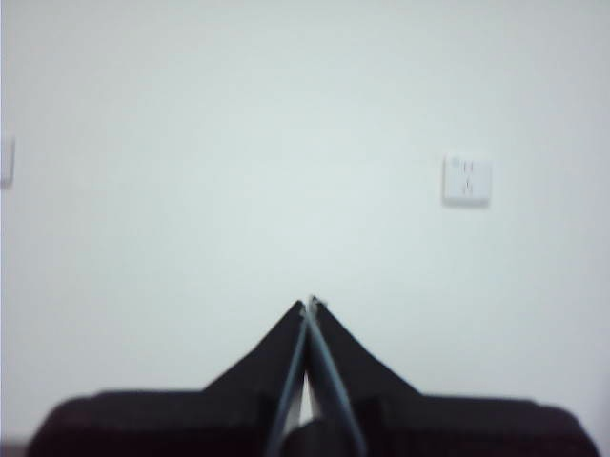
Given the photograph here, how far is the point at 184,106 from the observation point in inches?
30.31

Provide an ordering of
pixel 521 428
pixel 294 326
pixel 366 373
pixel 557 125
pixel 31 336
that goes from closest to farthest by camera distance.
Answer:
1. pixel 521 428
2. pixel 366 373
3. pixel 294 326
4. pixel 31 336
5. pixel 557 125

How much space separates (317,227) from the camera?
767 millimetres

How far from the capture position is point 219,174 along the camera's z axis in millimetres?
764

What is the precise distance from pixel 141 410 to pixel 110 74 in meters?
0.843

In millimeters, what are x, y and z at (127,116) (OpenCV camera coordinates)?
(-328, -196, 763)

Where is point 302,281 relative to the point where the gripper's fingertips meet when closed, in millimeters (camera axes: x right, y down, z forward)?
(-18, 70, 624)

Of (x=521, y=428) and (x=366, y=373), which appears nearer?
(x=521, y=428)

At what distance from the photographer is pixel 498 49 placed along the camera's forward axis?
2.655 feet

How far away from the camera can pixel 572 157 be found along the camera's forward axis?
2.624ft

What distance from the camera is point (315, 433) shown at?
9.4 cm

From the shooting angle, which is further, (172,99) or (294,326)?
(172,99)

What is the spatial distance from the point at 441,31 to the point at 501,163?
0.270 m

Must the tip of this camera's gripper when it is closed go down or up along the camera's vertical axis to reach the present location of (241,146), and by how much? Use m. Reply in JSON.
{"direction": "up", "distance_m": 0.172}

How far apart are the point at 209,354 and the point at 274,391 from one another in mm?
712

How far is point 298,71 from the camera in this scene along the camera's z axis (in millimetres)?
787

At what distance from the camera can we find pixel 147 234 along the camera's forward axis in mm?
752

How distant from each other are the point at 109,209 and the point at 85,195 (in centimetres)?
4.8

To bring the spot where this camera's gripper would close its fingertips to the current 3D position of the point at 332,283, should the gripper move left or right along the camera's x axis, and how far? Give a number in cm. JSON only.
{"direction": "right", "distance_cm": 3.5}

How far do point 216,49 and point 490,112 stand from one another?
0.515m

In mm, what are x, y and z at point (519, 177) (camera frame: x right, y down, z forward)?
(381, -92, 794)

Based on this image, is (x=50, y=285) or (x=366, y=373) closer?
(x=366, y=373)

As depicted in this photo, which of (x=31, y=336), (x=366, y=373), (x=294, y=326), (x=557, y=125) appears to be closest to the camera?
(x=366, y=373)

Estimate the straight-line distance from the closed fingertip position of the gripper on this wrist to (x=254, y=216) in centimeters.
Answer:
63.8

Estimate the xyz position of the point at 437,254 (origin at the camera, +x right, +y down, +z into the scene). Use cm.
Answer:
(22.5, 5.0, 77.8)

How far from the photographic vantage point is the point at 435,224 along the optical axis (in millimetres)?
781

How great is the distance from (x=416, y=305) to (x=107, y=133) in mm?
627
